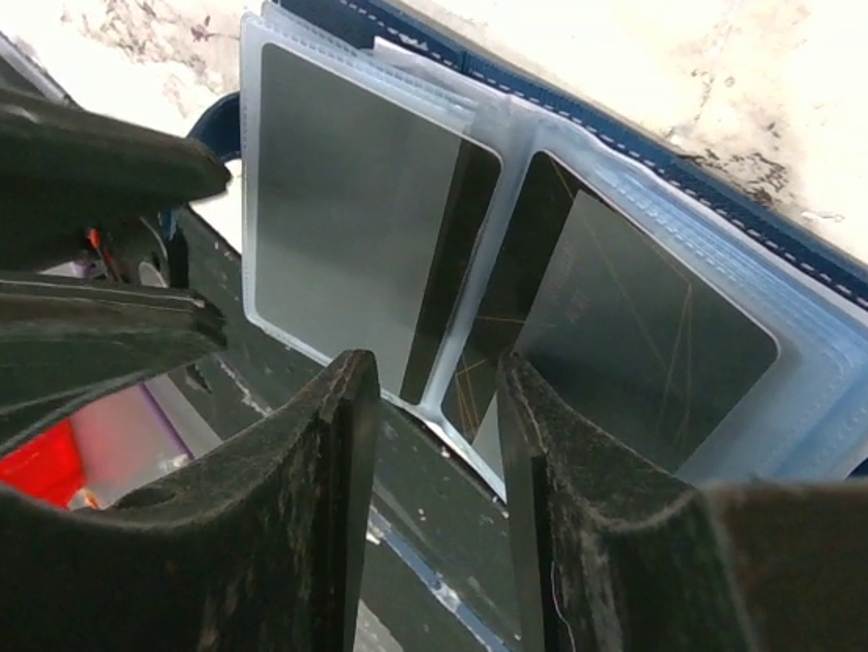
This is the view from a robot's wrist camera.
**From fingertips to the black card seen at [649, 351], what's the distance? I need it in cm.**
About 5 centimetres

